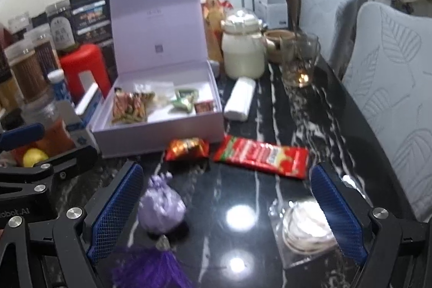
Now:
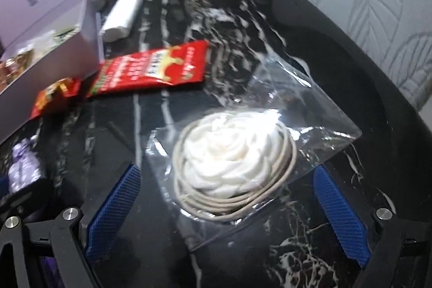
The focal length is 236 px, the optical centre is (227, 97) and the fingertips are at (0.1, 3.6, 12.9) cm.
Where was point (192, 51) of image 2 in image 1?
[298, 154]
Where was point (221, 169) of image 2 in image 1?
[313, 229]
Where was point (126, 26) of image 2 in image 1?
[246, 114]
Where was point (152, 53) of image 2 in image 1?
[270, 147]
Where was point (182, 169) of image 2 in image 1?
[289, 226]
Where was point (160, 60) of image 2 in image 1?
[276, 154]
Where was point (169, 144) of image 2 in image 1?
[280, 210]
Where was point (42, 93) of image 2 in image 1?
[177, 142]
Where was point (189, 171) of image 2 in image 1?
[293, 228]
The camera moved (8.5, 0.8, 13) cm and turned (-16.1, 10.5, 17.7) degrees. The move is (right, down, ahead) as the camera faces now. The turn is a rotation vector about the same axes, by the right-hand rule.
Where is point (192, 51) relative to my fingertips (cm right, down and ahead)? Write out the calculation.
Same point in image 1: (298, 154)
Lens distortion: too large to triangulate
Depth by eye ≈ 22.6 cm
Right of the camera = (x - centre x) × depth / focal length = (192 - 227) × 22.6 / 236 = -3.4 cm
Down from the camera = (y - centre y) × depth / focal length = (51 - 97) × 22.6 / 236 = -4.4 cm
From the fingertips = (right, down, depth) - fingertips = (-3.4, -4.4, 22.6) - (0.1, 3.6, 12.9) = (-3.5, -8.0, 9.7) cm
Between the fingers? no
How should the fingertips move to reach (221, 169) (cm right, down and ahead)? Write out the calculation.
Same point in image 1: (313, 229)
Lens distortion: too large to triangulate
Depth by eye ≈ 13.1 cm
Right of the camera = (x - centre x) × depth / focal length = (221 - 227) × 13.1 / 236 = -0.3 cm
Down from the camera = (y - centre y) × depth / focal length = (169 - 97) × 13.1 / 236 = 4.0 cm
From the fingertips = (right, down, depth) - fingertips = (-0.3, 4.0, 13.1) - (0.1, 3.6, 12.9) = (-0.4, 0.4, 0.2) cm
Between the fingers? yes
